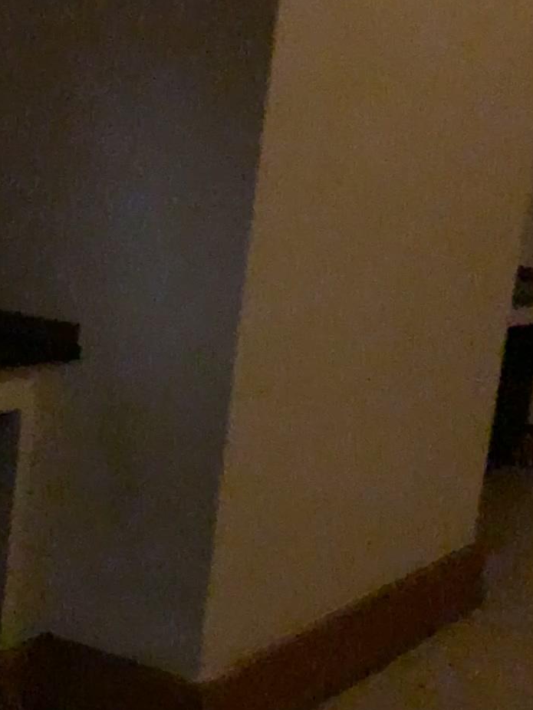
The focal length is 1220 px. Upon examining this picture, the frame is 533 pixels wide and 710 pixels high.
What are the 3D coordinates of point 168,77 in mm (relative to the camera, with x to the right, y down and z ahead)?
(-206, -583, 2551)

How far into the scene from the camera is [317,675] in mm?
3150

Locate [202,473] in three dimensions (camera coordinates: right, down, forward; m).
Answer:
(-0.14, 0.26, 2.62)

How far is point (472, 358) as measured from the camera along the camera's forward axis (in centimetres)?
375

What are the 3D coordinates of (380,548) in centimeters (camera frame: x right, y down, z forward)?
(32, 54, 347)

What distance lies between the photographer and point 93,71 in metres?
2.61

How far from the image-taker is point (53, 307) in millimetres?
2717

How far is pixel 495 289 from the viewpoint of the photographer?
3907 mm

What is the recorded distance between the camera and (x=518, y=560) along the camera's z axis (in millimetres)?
4536

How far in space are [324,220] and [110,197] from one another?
0.50m

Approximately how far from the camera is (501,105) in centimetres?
367

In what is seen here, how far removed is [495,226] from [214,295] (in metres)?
1.52

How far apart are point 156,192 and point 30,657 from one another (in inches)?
42.8

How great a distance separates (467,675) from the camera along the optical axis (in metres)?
3.45

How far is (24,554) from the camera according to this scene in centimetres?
270
